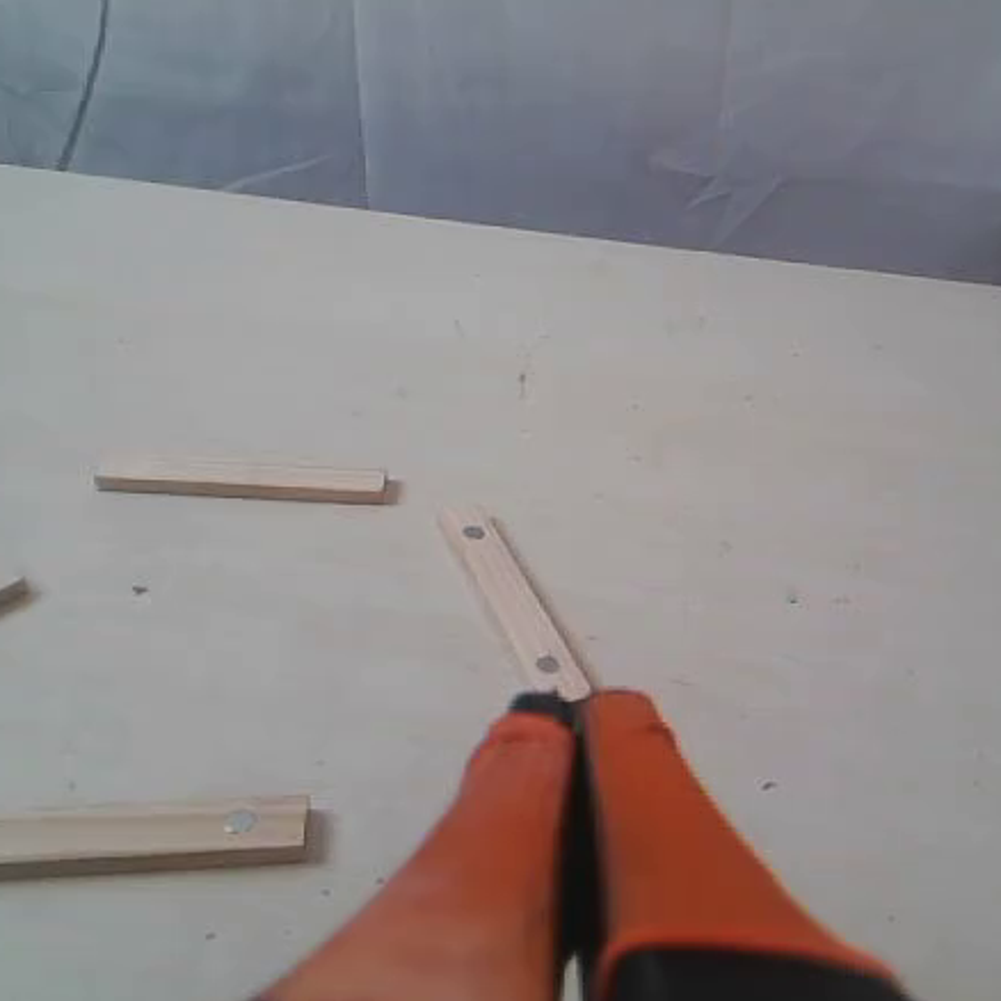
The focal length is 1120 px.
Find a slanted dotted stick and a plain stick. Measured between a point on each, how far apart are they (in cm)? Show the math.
Slanted dotted stick: at (515, 602), depth: about 40.6 cm
Plain stick: at (241, 483), depth: about 44.7 cm
Gap across the image: about 11.9 cm
Depth gap = 44.7 - 40.6 = 4.1 cm
Distance = sqrt(gap across the image^2 + depth gap^2) = sqrt(11.9^2 + 4.1^2) = 12.6 cm
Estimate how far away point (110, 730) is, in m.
0.348
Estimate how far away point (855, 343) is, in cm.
59.9
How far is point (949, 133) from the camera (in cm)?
74.3
